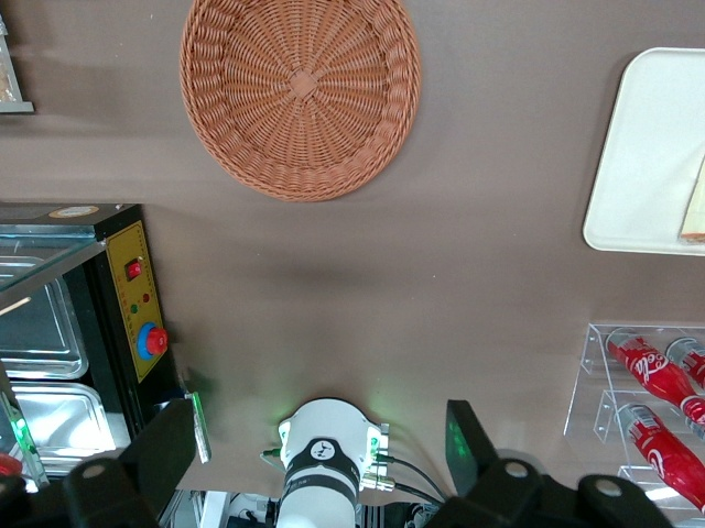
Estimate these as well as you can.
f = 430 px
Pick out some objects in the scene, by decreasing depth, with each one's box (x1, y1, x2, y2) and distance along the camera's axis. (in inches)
1. clear acrylic bottle rack: [564, 323, 705, 527], 28.4 in
2. silver metal tray: [12, 382, 116, 475], 27.0 in
3. silver metal tray: [0, 255, 88, 380], 24.8 in
4. black toaster oven: [0, 204, 183, 476], 24.1 in
5. red soda bottle: [606, 328, 705, 425], 22.6 in
6. white rectangular tray: [584, 48, 705, 255], 22.6 in
7. round wicker basket: [181, 0, 421, 201], 22.2 in
8. red soda bottle: [616, 404, 705, 515], 21.4 in

